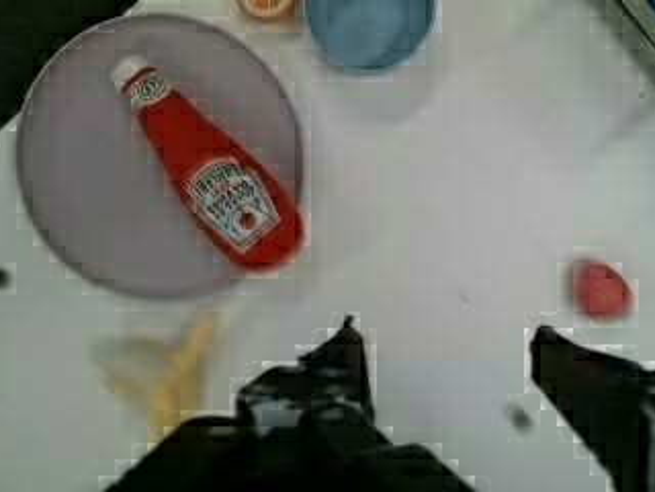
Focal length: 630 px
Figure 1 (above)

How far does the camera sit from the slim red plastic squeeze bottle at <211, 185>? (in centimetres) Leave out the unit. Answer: 48.6
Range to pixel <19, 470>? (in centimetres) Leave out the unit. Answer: 55.6
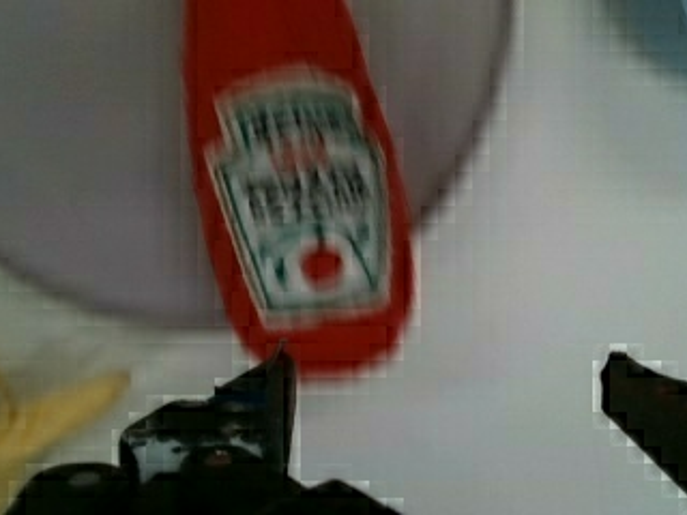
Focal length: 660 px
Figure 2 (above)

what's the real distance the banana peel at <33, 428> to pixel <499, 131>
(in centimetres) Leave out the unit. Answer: 22.0
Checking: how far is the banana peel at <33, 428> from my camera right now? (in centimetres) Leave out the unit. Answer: 25.2
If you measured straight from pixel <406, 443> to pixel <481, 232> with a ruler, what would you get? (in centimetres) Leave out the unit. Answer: 8.8
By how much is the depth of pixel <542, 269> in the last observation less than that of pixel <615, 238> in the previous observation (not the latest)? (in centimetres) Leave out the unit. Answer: 29.7
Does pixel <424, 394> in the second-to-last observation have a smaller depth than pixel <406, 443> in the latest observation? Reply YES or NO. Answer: NO
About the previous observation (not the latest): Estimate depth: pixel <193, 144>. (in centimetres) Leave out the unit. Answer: 49.1
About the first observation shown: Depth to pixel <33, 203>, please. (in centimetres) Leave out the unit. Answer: 53.6
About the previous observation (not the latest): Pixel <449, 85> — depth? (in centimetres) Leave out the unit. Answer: 56.6
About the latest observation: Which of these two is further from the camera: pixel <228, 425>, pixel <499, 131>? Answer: pixel <499, 131>
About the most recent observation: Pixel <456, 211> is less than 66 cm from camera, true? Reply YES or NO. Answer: YES
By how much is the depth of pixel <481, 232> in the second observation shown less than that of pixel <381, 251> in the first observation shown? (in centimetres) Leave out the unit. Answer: 29.2
